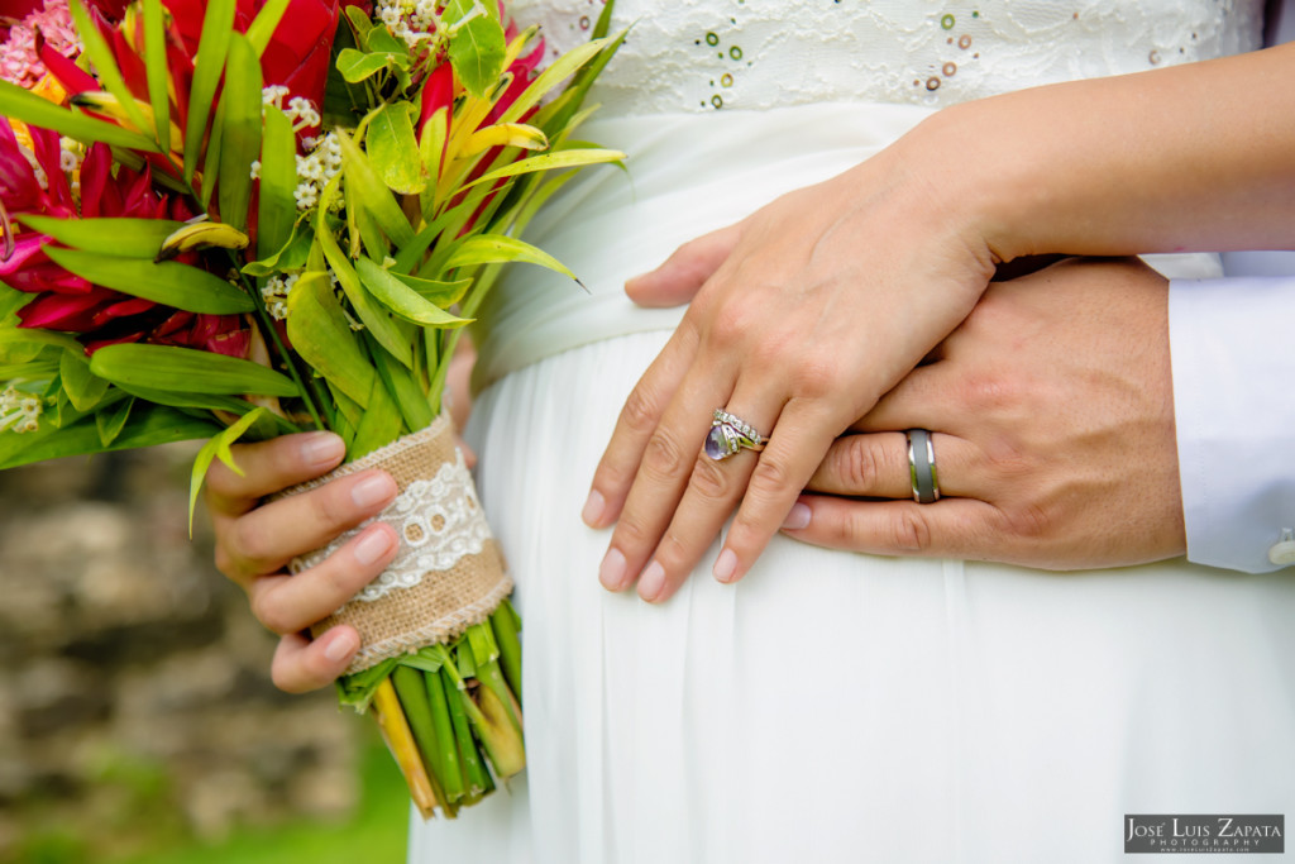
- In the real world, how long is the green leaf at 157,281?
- 7.0 centimetres.
